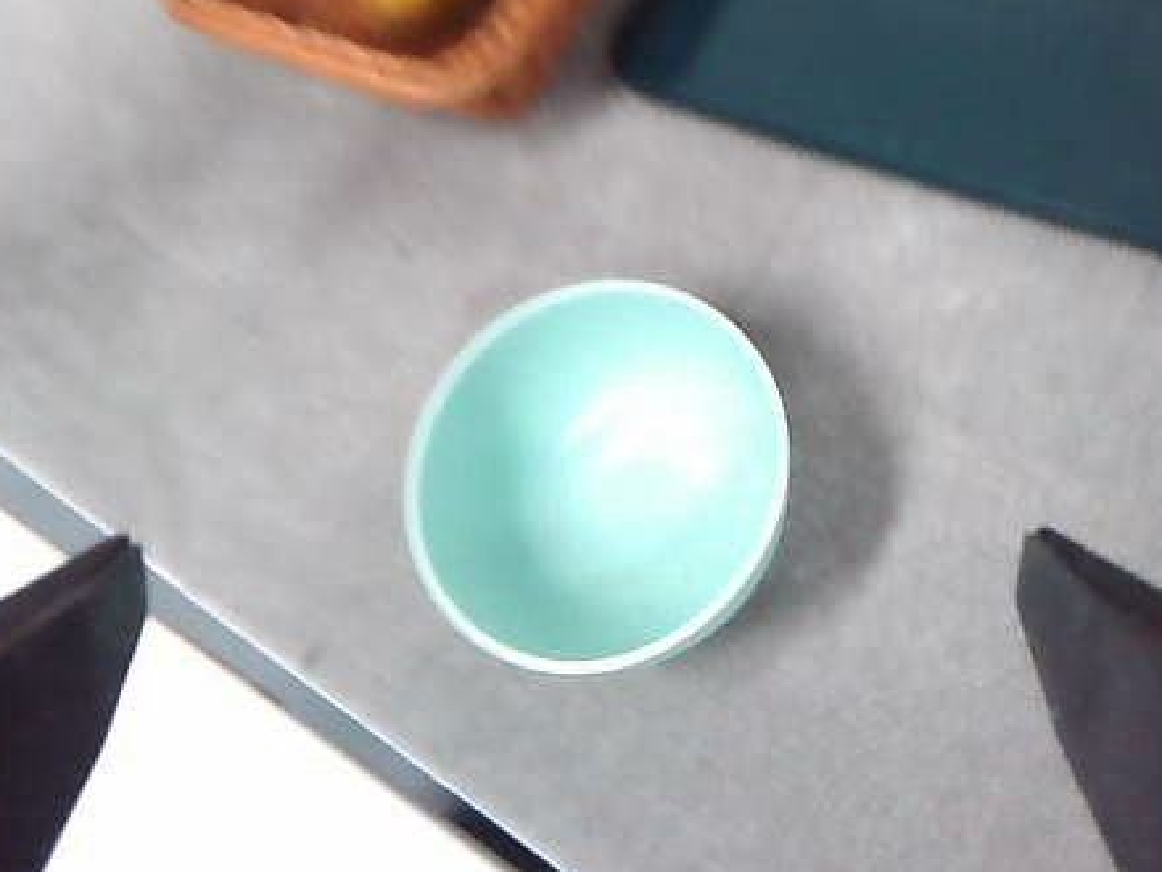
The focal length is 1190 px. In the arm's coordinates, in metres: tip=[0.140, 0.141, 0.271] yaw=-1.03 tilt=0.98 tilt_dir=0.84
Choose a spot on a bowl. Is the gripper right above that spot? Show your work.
Bowl: pixel (600, 476)
Going straight down, the gripper lands at: (945, 850)
Error right in the image ≈ -0.096 m
Error up in the image ≈ 0.116 m
Image right, in the arm's axes = (cos(yaw), sin(yaw)) = (cos(-1.03), sin(-1.03)) = (0.515, -0.857)
Image up, in the arm's axes = (-sin(yaw), cos(yaw)) = (0.857, 0.515)
Move = error right * image right + error up * image up = -0.096 * (0.515, -0.857) + 0.116 * (0.857, 0.515) = (0.050, 0.142) m
New position = tip + move = (0.140, 0.141) + (0.050, 0.142) = (0.190, 0.283) m
Distance to move = sqrt(0.050^2 + 0.142^2) = 0.151 m
Lined up (within 0.02 m)? 0.151 >= 0.02, so no
